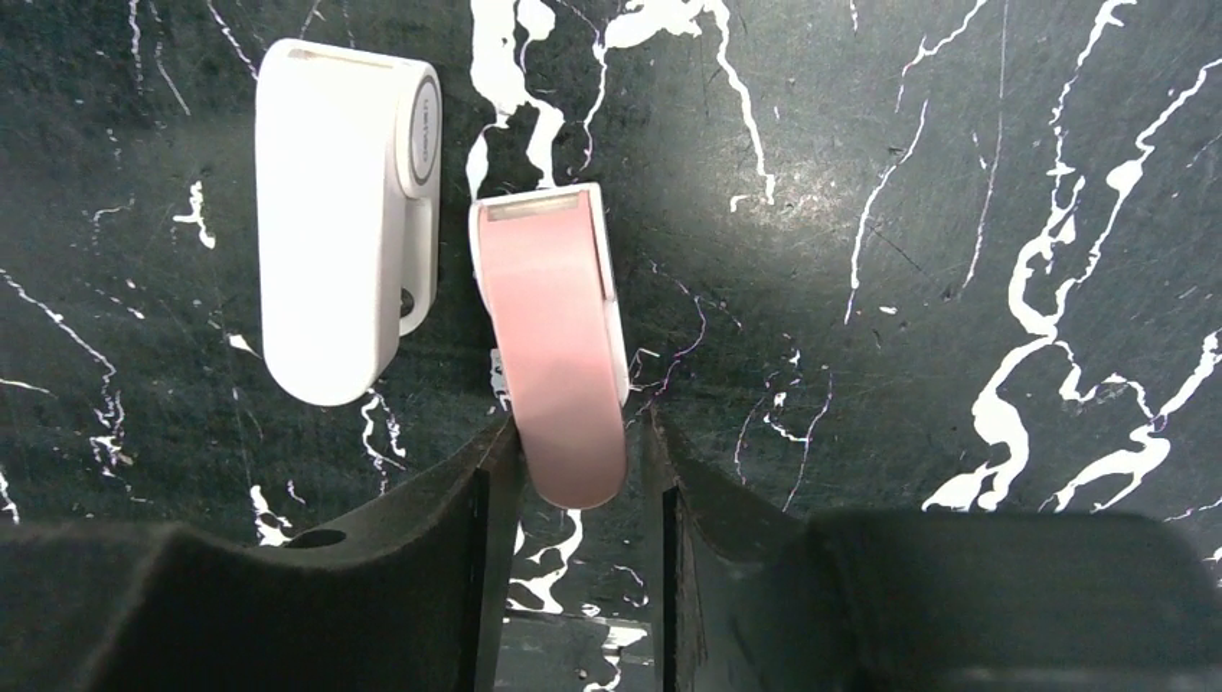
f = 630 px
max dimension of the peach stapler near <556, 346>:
7 centimeters
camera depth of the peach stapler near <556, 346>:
12 centimeters
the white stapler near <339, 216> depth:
11 centimeters
